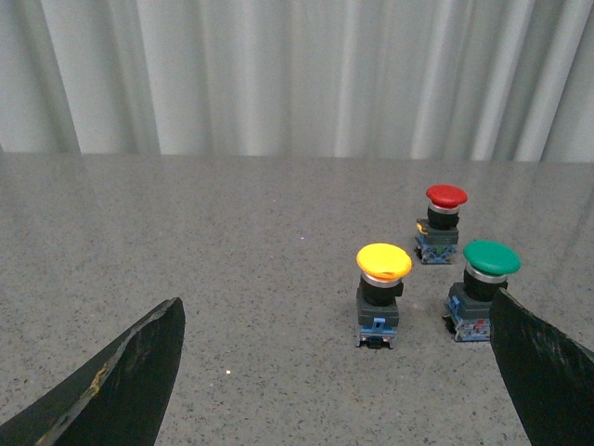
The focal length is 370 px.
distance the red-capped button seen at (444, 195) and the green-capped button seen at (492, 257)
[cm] 10.3
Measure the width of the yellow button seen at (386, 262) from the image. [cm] 3.8
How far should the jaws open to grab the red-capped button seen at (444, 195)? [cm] 3.7
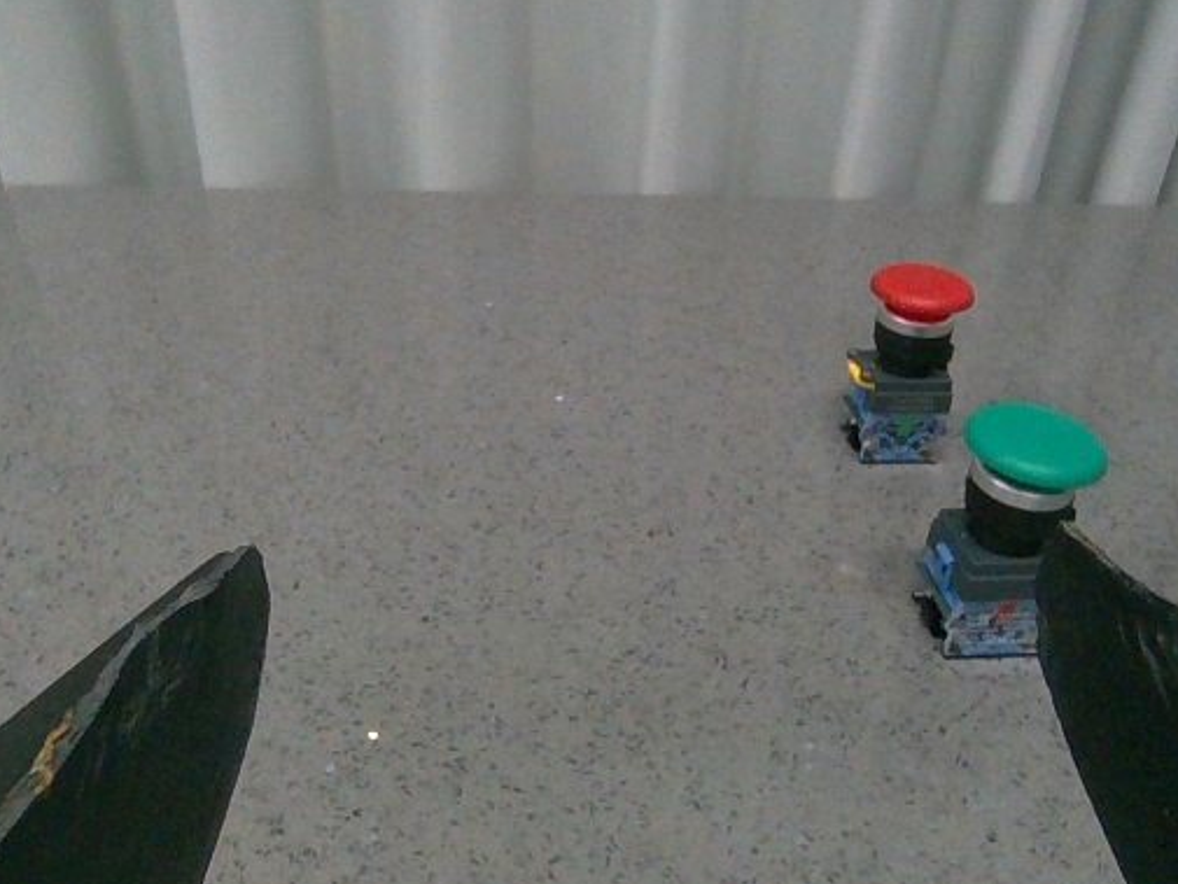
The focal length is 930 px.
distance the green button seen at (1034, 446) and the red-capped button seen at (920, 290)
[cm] 10.3
